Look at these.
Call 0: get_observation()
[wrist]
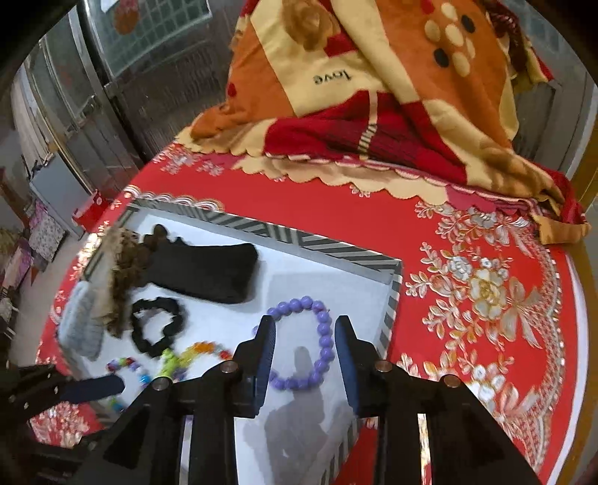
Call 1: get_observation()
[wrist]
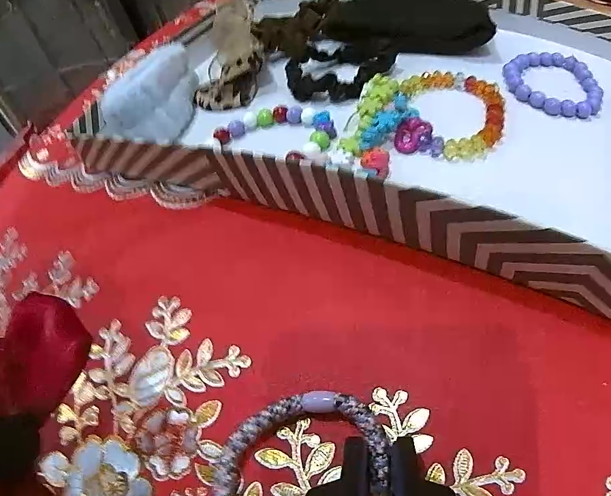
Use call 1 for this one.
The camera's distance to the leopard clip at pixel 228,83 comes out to 10.0 inches.
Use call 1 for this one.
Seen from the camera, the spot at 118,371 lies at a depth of 6.6 inches.
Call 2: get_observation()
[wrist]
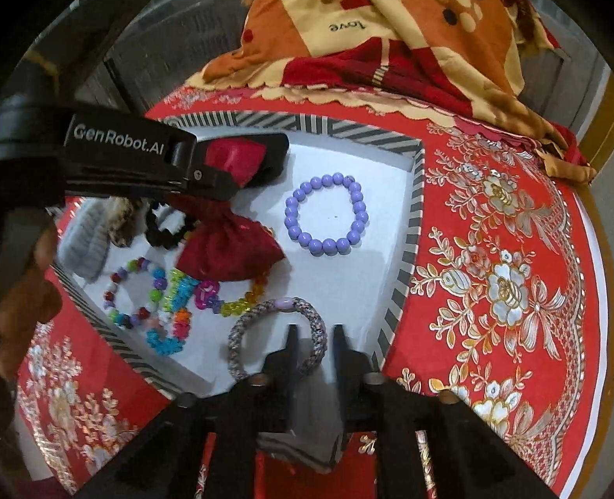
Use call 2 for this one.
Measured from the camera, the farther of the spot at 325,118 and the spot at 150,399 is the spot at 325,118.
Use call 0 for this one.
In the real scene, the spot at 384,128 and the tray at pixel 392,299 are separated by 9.7 inches, point to point.
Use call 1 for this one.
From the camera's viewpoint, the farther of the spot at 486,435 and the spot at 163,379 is the spot at 163,379.
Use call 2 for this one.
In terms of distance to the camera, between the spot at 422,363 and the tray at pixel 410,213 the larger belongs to the tray at pixel 410,213.
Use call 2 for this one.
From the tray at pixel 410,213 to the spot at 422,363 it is 3.8 inches.
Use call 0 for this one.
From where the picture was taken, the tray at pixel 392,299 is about 5.7 inches away.
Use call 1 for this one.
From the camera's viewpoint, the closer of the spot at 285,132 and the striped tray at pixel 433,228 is the striped tray at pixel 433,228.
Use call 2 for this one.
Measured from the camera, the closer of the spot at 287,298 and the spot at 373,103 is the spot at 287,298.
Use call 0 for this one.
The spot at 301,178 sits 10.3 inches from the camera.
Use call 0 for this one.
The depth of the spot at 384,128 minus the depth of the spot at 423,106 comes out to 1.9 inches.
